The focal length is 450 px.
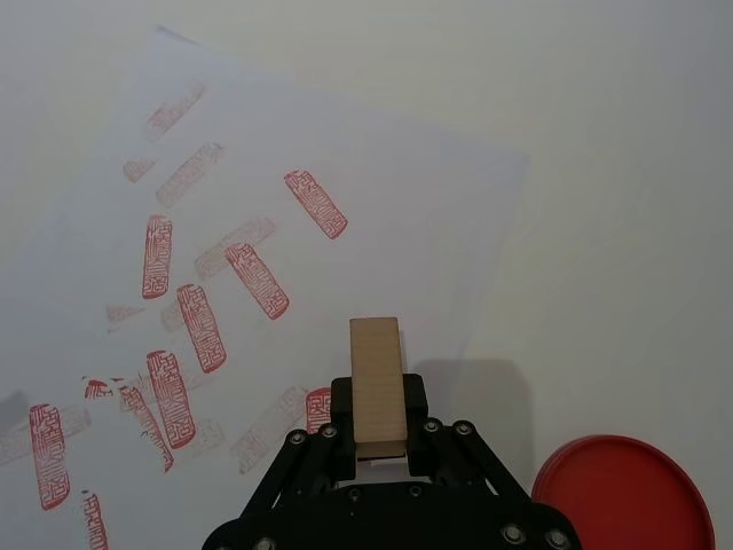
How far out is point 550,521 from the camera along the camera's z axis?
0.11 m

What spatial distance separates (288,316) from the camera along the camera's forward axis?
0.20m

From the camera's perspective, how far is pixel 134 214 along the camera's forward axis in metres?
0.22

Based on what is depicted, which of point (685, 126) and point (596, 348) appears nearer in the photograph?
point (596, 348)

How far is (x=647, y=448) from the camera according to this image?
0.18 metres

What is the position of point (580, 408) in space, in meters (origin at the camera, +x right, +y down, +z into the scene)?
(0.091, 0.056, 0.189)

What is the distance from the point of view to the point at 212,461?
0.606 ft

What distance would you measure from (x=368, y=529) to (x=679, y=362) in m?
0.16

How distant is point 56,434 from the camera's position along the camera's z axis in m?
0.19

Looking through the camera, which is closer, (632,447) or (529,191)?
(632,447)

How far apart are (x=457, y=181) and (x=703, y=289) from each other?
121 mm

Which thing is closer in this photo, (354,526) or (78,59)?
(354,526)

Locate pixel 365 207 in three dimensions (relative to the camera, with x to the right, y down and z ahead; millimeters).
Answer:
(1, -32, 217)

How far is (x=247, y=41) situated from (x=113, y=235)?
127mm

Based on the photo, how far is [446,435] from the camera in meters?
0.14

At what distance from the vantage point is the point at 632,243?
0.21 meters

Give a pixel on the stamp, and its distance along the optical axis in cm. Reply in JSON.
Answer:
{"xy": [378, 389], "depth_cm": 15.0}

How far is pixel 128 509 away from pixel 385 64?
24.0 centimetres
